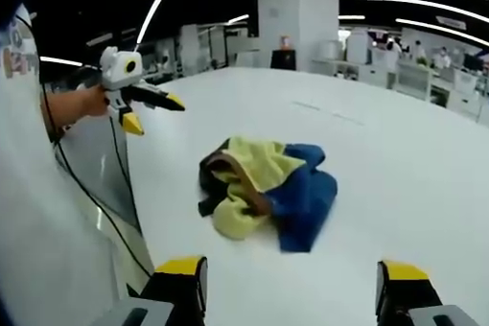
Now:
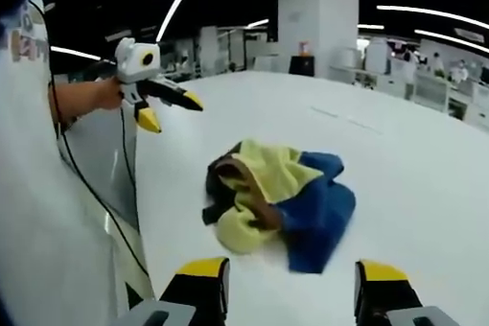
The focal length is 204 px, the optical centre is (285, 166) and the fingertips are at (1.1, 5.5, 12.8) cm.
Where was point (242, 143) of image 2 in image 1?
[230, 140]
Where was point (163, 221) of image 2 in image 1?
[161, 218]
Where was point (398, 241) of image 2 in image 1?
[379, 222]
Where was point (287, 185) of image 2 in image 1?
[274, 175]
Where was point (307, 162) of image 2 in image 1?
[291, 153]
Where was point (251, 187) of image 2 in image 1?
[242, 179]
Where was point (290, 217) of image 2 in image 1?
[279, 205]
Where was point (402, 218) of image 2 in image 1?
[383, 201]
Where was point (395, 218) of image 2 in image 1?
[376, 201]
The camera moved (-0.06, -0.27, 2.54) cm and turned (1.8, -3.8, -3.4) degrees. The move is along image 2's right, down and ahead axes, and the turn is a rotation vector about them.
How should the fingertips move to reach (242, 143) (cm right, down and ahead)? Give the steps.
Match in image 1: (230, 140)
Lens distortion: small
Without the rotation = (230, 140) rotated by (-1.8, 3.8, 3.4) degrees = (246, 144)
Shift in x = 246 - 242 = 4 px, too small to triangulate
Depth ≈ 34.8 cm
Right of the camera ≈ -7.6 cm
Down from the camera ≈ -4.1 cm
Offset = (right, down, depth) - fingertips = (-7.6, -4.1, 34.8) - (1.1, 5.5, 12.8) = (-8.7, -9.6, 22.0) cm
Between the fingers? no
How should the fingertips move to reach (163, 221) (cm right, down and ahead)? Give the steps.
Match in image 1: (161, 218)
Lens distortion: too large to triangulate
Depth ≈ 24.5 cm
Right of the camera ≈ -17.4 cm
Down from the camera ≈ 7.9 cm
Offset = (right, down, depth) - fingertips = (-17.4, 7.9, 24.5) - (1.1, 5.5, 12.8) = (-18.5, 2.4, 11.7) cm
Between the fingers? no
